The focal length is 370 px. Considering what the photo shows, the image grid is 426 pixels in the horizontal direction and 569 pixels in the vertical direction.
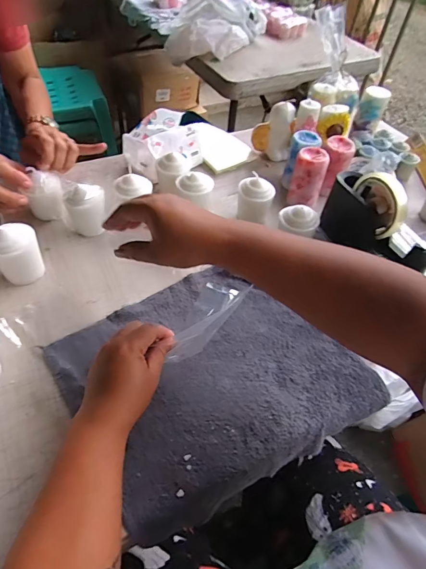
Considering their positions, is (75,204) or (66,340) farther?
(75,204)

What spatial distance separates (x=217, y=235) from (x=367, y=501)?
0.400m

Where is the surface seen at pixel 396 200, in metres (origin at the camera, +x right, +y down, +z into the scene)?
(0.238, -0.108, 0.479)

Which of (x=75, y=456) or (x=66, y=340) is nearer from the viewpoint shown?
(x=75, y=456)

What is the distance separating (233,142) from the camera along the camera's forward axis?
2.521ft

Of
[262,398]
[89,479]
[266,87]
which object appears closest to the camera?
[89,479]

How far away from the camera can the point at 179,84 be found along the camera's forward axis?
1.862m

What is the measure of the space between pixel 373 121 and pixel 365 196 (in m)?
0.352

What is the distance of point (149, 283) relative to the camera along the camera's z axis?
0.515m

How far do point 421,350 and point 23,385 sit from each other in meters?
0.396

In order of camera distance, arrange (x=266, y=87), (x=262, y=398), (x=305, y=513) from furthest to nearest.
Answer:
1. (x=266, y=87)
2. (x=305, y=513)
3. (x=262, y=398)

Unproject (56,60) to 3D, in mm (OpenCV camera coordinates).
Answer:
(-659, -943, 1558)

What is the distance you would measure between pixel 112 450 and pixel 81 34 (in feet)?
6.525

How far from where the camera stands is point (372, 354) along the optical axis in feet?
1.073

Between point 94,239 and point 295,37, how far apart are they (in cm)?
109.4

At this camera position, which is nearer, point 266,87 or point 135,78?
point 266,87

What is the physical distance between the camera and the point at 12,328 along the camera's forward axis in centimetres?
44.1

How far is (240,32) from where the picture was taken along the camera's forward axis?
41.62 inches

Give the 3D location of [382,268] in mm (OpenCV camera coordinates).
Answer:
(140, -13, 306)

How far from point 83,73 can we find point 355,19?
1.554 meters

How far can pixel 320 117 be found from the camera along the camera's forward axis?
0.703 meters

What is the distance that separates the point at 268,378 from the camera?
0.430 meters

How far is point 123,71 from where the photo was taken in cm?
168.5
